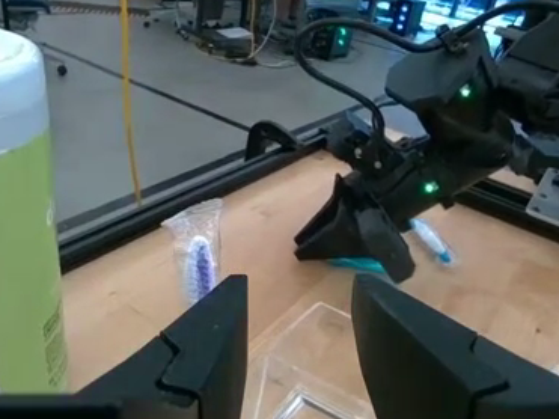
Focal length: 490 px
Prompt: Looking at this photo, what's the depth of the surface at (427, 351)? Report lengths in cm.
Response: It's 7 cm away.

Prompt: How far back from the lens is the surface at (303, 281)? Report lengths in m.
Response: The depth is 0.44 m.

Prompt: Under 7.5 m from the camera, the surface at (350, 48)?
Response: Yep

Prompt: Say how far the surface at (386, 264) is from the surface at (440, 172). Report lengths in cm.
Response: Roughly 9 cm.

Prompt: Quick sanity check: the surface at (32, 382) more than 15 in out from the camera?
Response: Nope

